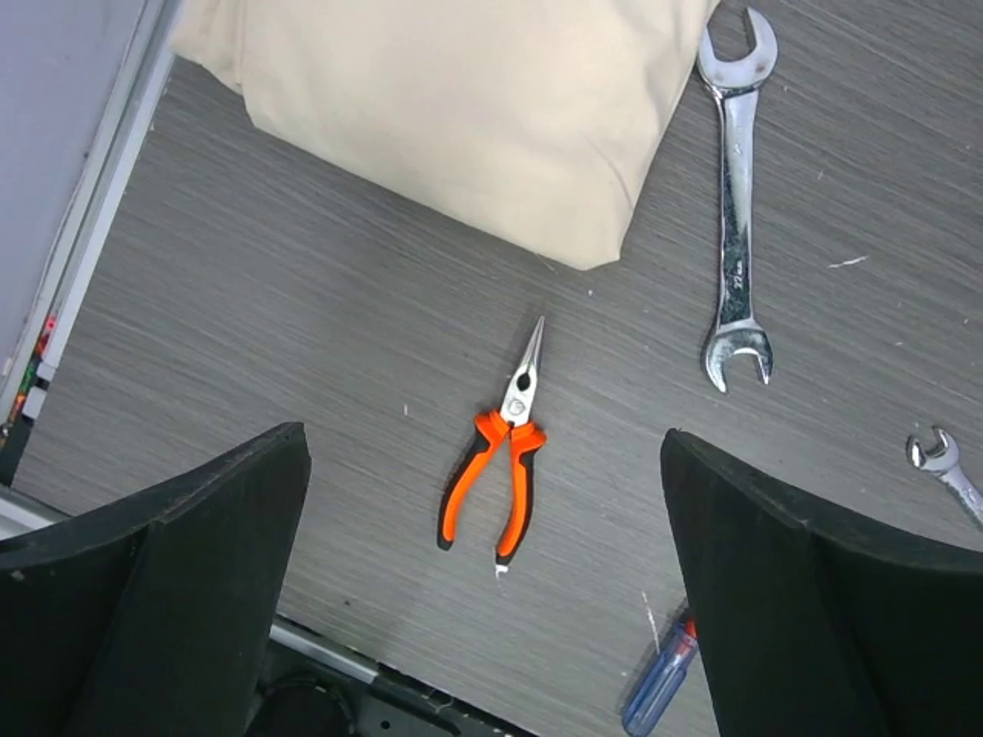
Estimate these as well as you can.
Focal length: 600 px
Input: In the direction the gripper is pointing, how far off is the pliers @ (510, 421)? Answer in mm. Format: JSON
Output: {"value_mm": 129}
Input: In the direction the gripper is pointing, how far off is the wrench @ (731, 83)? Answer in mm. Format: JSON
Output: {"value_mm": 273}
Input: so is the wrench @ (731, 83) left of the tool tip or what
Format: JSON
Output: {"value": false}
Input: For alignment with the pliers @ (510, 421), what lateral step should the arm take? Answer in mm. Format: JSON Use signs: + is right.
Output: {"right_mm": 13}
